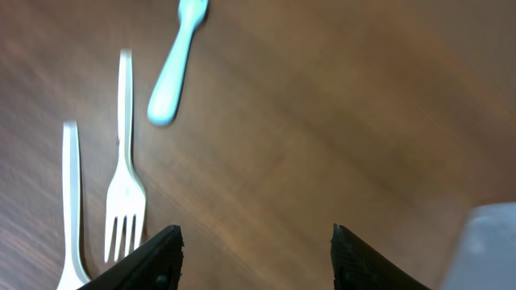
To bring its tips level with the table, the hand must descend 11 centimeters.
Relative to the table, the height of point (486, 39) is 2 centimeters.
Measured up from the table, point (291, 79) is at 0 centimeters.
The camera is 21 centimeters above the table.
